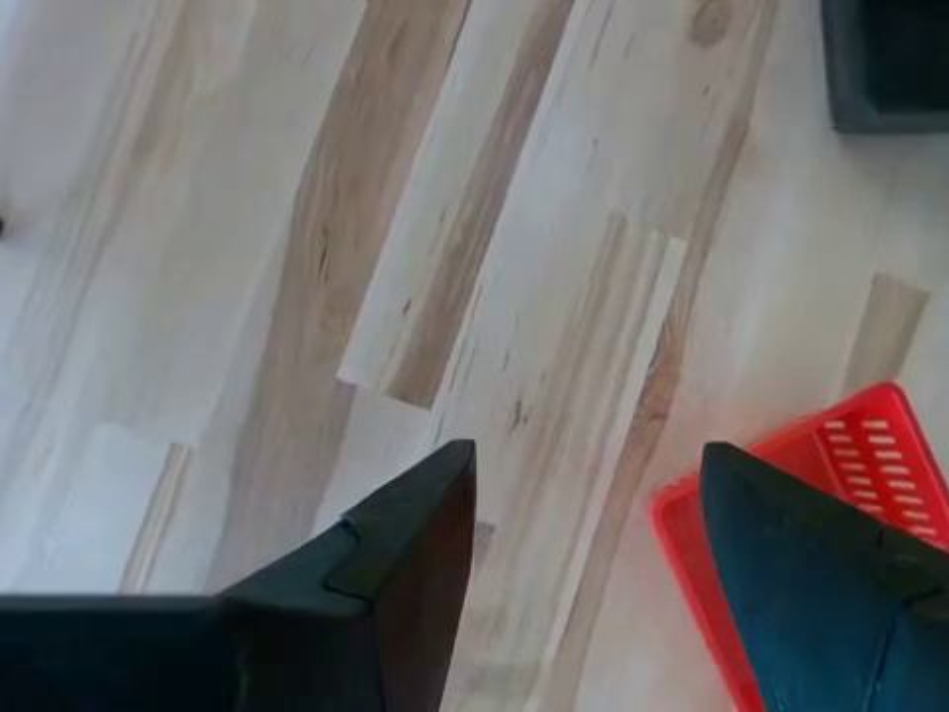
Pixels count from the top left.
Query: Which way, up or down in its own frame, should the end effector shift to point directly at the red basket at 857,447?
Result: Down
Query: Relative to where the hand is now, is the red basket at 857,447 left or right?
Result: Right
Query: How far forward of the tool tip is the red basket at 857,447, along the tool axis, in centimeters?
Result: 15.6 cm
